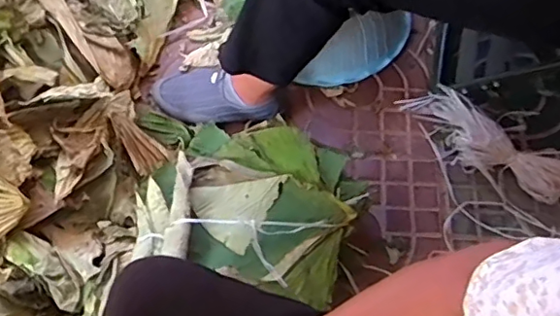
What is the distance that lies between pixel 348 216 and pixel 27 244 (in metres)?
0.502

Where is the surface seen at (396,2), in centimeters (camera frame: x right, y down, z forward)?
(15.2, -20.3, 74.3)

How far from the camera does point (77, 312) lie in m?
0.850

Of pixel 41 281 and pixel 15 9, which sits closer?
pixel 41 281

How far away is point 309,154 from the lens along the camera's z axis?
95.7 cm

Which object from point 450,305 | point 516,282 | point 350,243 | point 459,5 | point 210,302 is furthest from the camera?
point 350,243

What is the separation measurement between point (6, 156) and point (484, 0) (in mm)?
751

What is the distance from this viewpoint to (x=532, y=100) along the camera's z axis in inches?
43.50

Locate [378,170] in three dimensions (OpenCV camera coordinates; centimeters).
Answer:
(17.8, 2.3, 103.2)

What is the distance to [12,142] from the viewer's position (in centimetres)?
90.2

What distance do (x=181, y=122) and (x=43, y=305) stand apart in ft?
1.363

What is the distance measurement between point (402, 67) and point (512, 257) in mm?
843

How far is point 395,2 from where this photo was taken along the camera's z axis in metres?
0.744

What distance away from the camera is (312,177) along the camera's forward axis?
0.945m

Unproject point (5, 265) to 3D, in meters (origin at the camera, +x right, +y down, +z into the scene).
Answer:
(-0.414, 0.163, 0.840)

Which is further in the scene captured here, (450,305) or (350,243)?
(350,243)

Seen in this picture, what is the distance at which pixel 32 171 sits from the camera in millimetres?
913

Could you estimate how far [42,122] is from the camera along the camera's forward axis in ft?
3.302

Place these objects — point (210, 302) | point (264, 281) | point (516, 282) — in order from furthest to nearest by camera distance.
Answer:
point (264, 281) > point (210, 302) > point (516, 282)

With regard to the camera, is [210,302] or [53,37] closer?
[210,302]

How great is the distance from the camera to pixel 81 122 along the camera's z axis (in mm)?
1032

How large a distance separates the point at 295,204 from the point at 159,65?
1.546 feet

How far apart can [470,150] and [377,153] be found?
0.525 feet
